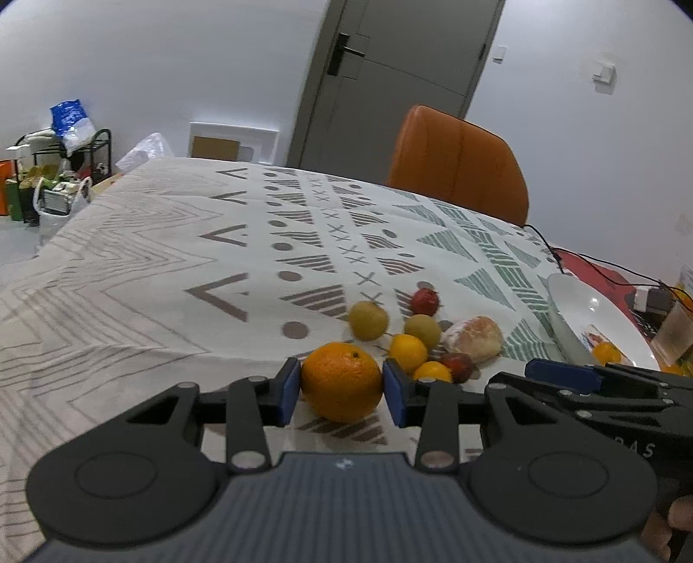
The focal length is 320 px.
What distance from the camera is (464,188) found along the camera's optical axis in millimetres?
811

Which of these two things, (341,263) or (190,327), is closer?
(190,327)

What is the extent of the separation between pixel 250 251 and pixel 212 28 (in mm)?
1543

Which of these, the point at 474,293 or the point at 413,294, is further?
the point at 474,293

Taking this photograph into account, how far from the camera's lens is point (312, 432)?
0.508 feet

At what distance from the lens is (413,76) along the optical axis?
138.2 centimetres

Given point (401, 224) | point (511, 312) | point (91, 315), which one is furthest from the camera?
point (401, 224)

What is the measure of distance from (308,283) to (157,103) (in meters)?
1.627

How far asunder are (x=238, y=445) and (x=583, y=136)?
4.358 feet

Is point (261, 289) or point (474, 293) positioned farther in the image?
point (474, 293)

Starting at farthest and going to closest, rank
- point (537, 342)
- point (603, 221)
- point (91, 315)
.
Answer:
point (603, 221) → point (537, 342) → point (91, 315)

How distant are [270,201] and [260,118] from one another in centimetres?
134.4

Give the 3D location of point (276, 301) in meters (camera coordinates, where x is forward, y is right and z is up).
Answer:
(0.218, -0.046, -0.008)

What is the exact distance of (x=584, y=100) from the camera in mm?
792

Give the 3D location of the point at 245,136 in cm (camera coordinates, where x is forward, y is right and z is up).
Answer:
(142.6, -48.7, 76.0)

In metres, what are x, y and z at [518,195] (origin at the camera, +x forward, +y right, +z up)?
(0.796, 0.498, 0.266)

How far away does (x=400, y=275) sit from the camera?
0.286 m

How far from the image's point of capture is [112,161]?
1317 millimetres

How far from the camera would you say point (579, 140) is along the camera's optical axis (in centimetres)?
85.7

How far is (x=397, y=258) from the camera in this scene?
0.309 m

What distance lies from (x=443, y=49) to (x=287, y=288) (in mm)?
1749

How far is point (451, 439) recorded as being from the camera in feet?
0.220

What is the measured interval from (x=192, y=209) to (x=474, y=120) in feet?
5.536
